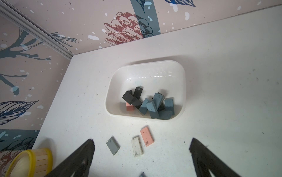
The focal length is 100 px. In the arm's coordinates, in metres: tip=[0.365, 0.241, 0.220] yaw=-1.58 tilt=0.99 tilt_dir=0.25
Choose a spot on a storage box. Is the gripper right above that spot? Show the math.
Storage box: pixel (152, 67)
Spot straight below the gripper: (169, 143)
Gap right in the picture ≈ -0.024 m
Gap up in the picture ≈ 0.203 m
Picture right, in the arm's axes = (cos(yaw), sin(yaw)) = (cos(-1.58), sin(-1.58)) = (-0.009, -1.000)
Picture up, in the arm's axes = (-sin(yaw), cos(yaw)) = (1.000, -0.009)
Move = gap right · picture right + gap up · picture up = -0.024 · (-0.009, -1.000) + 0.203 · (1.000, -0.009) = (0.203, 0.022) m
Target = tip + move = (0.365, 0.241) + (0.203, 0.022) = (0.568, 0.263) m
Distance to move = √(0.203² + 0.022²) = 0.204 m
Lined up (within 0.02 m)? 0.204 ≥ 0.02, so no
